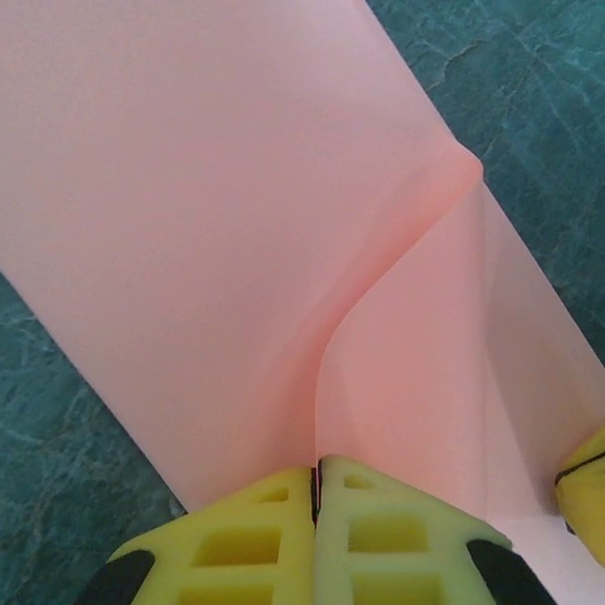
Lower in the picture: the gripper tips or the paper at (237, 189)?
In the picture, the gripper tips appear lower than the paper at (237, 189).

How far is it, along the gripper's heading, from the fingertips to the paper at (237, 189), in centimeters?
Roughly 3 cm.

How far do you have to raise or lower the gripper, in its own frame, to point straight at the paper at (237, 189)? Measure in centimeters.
The gripper should go 5 cm up.

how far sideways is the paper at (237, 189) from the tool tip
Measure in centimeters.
Looks like 2 cm left.

